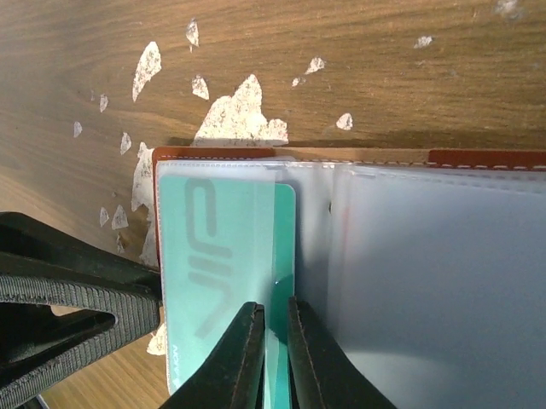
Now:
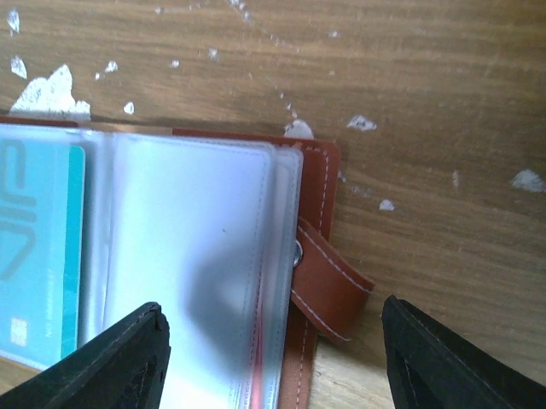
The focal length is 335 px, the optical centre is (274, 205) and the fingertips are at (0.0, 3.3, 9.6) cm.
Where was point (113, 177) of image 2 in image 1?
[332, 223]
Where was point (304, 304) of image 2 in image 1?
out of view
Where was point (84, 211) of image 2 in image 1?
[296, 267]
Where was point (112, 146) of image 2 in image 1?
[325, 181]
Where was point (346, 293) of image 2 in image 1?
out of view
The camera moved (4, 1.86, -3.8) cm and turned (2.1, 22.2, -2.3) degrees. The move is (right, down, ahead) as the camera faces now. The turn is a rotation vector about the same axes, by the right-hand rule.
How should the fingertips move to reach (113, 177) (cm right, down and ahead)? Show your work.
In image 1: (332, 223)
Lens distortion: small
With the camera's turn undone = (332, 223) rotated by (-2.1, -22.2, 2.3) degrees = (199, 235)
Shift in x = 199 - 113 = 86 px
Pixels from centre = 199 - 274 = -75 px
Depth = (focal length · move right - pixels from centre · move ahead) / shift = (335 · 4 - (-75) · (-3.8)) / 86 = (1340 - 285) / 86 = 1055 / 86 = 12.3 cm
Right of the camera = (x - centre x) · depth / focal length = (113 - 274) · 12.3 / 335 = -5.9 cm
Down from the camera = (y - centre y) · depth / focal length = (177 - 205) · 12.3 / 335 = -1.0 cm
From the fingertips = (right, down, depth) - fingertips = (-5.9, -1.0, 12.3) - (0.0, 3.3, 9.6) = (-5.9, -4.3, 2.7) cm
Would the fingertips close on that exact spot? no
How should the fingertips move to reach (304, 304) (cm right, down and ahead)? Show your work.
In image 1: out of view, so can't triangulate
Estimated depth ≈ 10.2 cm
Right of the camera = (x - centre x) · depth / focal length = (304 - 274) · 10.2 / 335 = 0.9 cm
Down from the camera = (y - centre y) · depth / focal length = (304 - 205) · 10.2 / 335 = 3.0 cm
From the fingertips = (right, down, depth) - fingertips = (0.9, 3.0, 10.2) - (0.0, 3.3, 9.6) = (0.9, -0.3, 0.6) cm
Would the fingertips close on that exact spot? maybe
